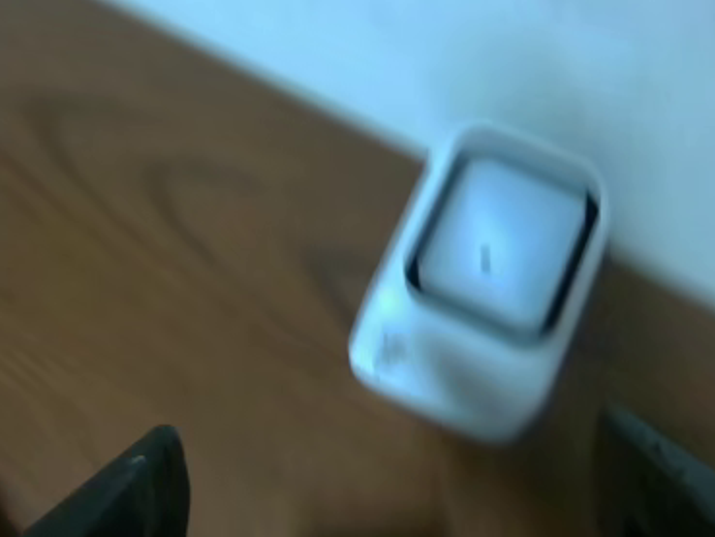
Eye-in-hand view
The camera is separated from the spot at <185, 183> by 14.5 in.
In camera coordinates, the spot at <138, 460> has a depth of 3.2 in.
In camera coordinates, the spot at <650, 437> has a depth of 3.3 in.
The straight-line distance between the spot at <650, 437> and the spot at <469, 446> is 9.4 in.
From the camera's viewpoint, the farther of the spot at <148, 134> and the spot at <469, 446> is the spot at <148, 134>.
The distance separating the spot at <138, 460> and the spot at <148, 134> is roughly 13.1 in.
